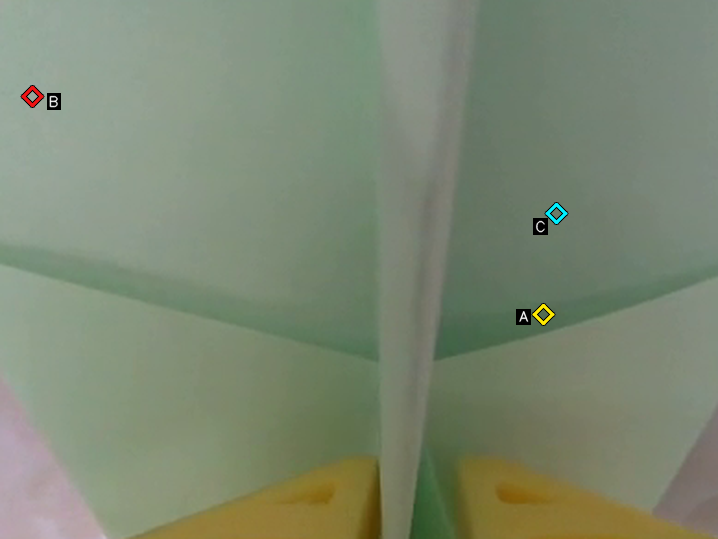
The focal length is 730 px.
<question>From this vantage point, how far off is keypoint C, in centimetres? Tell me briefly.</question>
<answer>Roughly 9.2 cm.</answer>
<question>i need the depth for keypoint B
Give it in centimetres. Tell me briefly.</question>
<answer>Keypoint B sits about 10.2 cm away.</answer>
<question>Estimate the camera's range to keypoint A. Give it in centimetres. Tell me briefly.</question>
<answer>It's about 9.4 cm away.</answer>
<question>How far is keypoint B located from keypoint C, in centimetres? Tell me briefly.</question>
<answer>Roughly 7.3 cm.</answer>
